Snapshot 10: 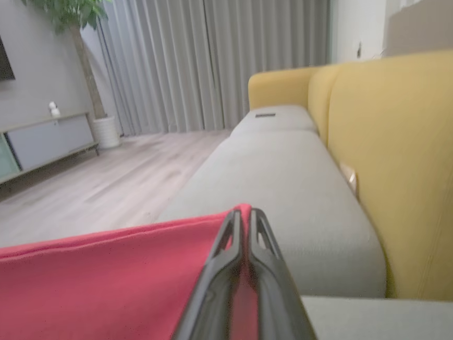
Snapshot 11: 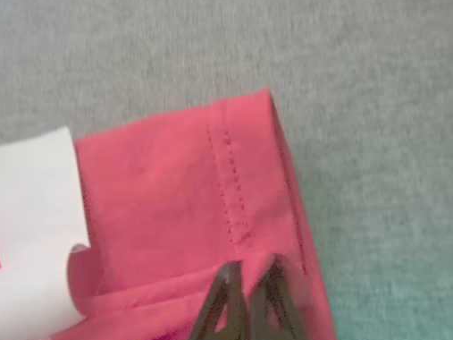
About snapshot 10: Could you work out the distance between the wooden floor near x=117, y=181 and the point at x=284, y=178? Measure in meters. About 1.71 m.
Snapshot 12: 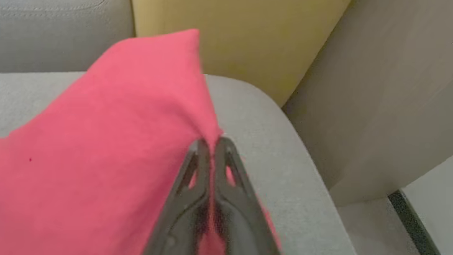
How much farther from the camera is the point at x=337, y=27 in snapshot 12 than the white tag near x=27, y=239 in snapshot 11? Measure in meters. 0.36 m.
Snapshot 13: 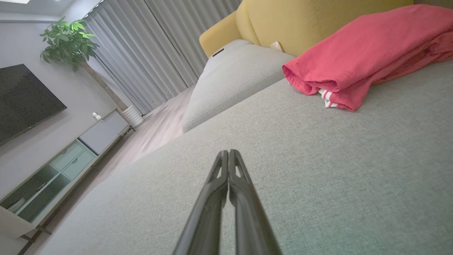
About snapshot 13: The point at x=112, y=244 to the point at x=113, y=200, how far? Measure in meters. About 0.14 m.
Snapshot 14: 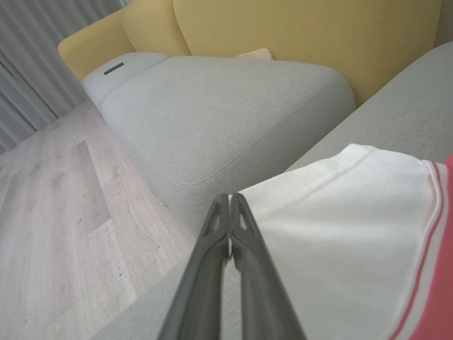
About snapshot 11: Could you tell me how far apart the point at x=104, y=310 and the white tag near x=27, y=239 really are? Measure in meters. About 0.03 m.
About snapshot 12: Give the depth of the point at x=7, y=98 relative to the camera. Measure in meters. About 0.28 m.
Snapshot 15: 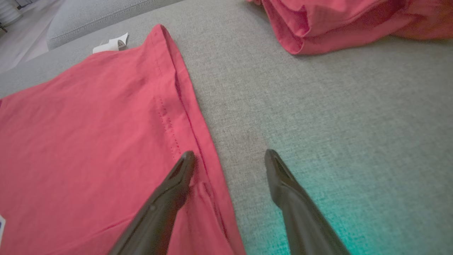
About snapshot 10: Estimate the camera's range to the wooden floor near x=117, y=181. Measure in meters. About 2.13 m.
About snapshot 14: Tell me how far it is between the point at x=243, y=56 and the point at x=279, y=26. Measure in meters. About 0.25 m.
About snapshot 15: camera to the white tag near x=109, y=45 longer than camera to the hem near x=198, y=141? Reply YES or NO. YES.
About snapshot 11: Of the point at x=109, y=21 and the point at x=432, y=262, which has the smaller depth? The point at x=432, y=262.
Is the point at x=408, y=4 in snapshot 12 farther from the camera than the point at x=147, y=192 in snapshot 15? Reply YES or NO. YES.
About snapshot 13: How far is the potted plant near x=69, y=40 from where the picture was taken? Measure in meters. About 2.54 m.
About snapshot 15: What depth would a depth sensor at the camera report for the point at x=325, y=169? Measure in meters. About 0.09 m.
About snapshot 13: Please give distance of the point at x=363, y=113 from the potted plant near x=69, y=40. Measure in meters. About 3.80 m.
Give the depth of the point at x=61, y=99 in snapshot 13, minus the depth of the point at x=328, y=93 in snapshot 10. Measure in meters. 1.03 m.
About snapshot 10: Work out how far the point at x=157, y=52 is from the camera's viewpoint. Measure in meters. About 3.67 m.
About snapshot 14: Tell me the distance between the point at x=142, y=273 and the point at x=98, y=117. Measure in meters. About 2.00 m.
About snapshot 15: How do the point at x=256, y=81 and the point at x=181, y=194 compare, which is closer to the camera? The point at x=181, y=194.
